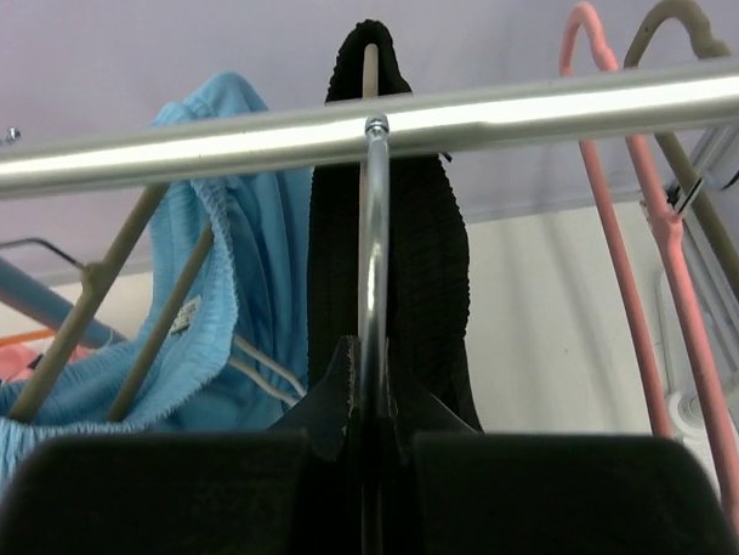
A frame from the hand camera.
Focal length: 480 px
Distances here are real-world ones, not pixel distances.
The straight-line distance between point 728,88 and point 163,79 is 492mm.
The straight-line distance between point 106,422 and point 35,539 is 276mm.
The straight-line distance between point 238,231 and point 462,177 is 400mm.
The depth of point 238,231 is 336mm.
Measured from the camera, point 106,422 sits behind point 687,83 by 124mm.
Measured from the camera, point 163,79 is 487mm away.
